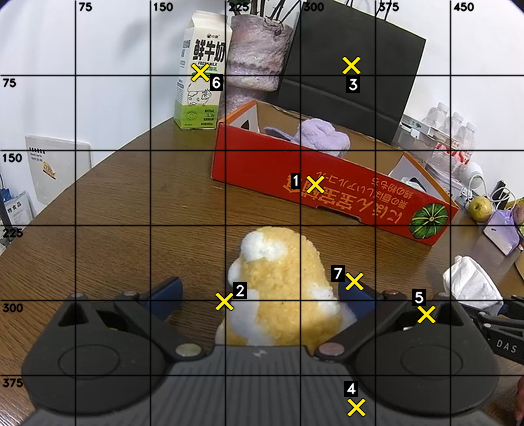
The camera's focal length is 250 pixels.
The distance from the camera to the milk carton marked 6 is 0.36 m.
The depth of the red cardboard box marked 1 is 0.27 m.
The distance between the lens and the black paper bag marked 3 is 0.38 m.
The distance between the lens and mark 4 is 0.04 m.
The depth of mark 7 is 0.13 m.
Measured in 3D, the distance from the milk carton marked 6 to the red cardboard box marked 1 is 0.29 m.
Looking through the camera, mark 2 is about 0.16 m away.
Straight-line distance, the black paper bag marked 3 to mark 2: 0.45 m.
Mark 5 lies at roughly 0.07 m from the camera.
